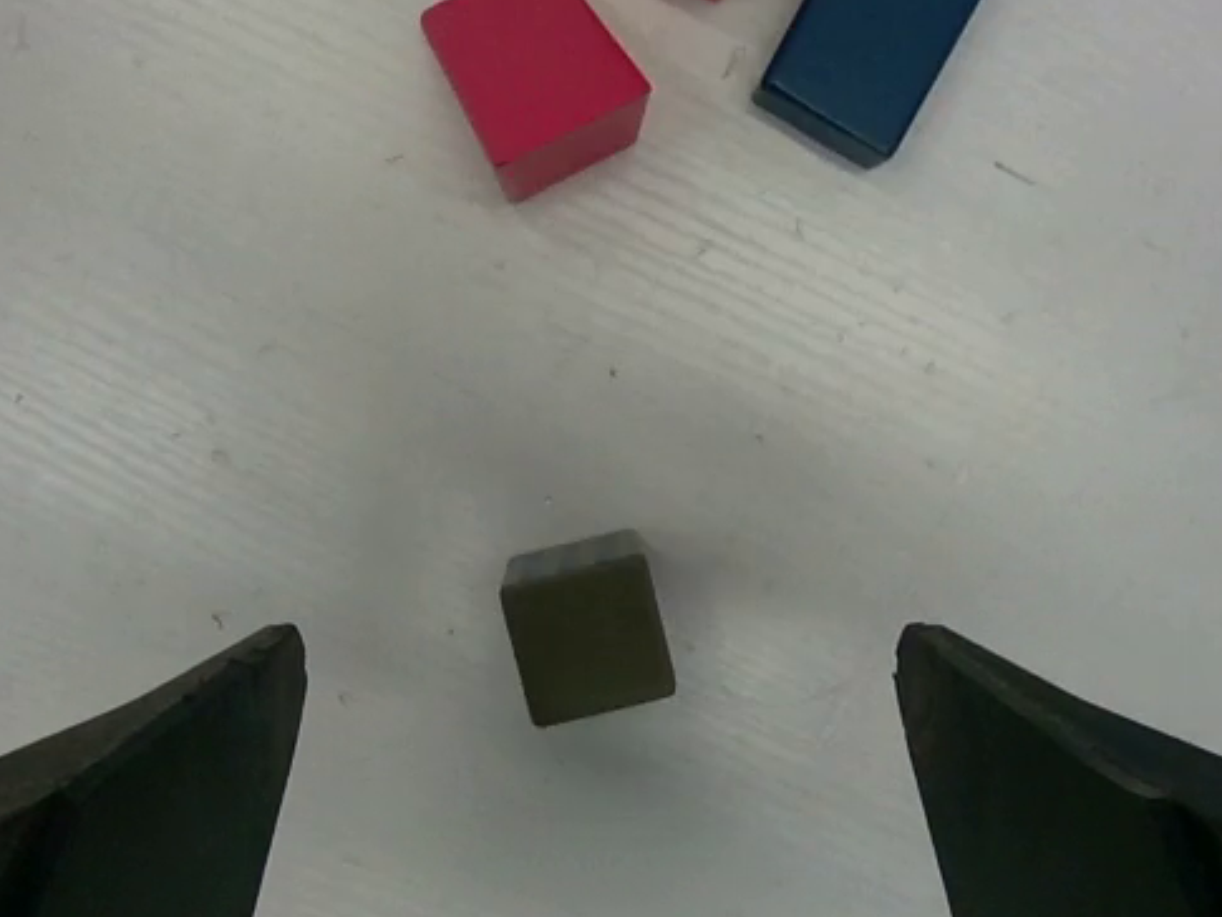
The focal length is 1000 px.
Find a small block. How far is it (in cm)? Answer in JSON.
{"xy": [553, 96], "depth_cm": 16.6}
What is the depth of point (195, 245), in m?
0.200
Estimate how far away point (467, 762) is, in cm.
22.0
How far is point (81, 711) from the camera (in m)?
0.215
